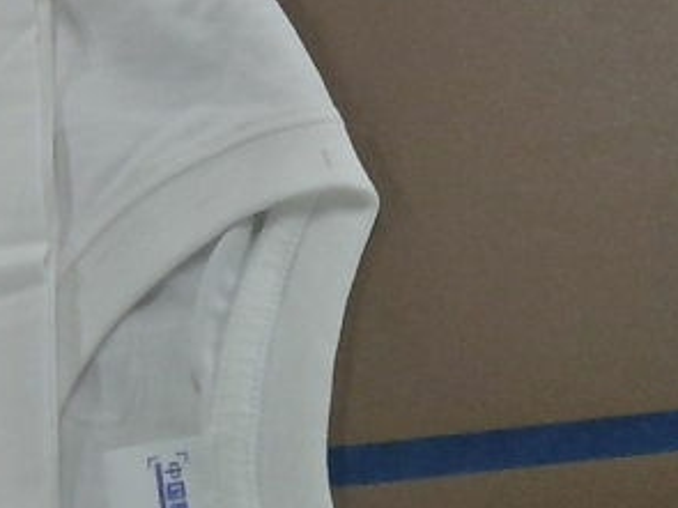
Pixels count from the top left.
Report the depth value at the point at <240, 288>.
Roughly 11.0 in
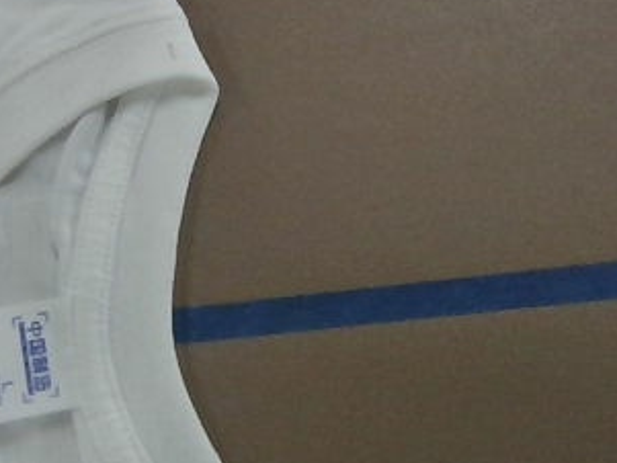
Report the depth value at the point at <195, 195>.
Roughly 10.6 in
